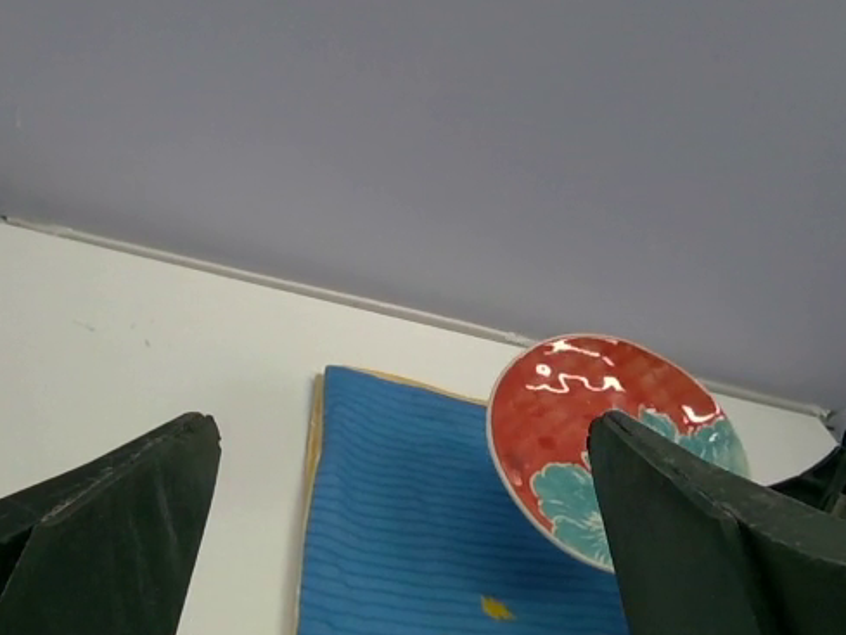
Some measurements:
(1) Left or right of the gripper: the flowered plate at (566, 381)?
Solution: Right
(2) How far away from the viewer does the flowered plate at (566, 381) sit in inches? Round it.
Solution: 21 inches
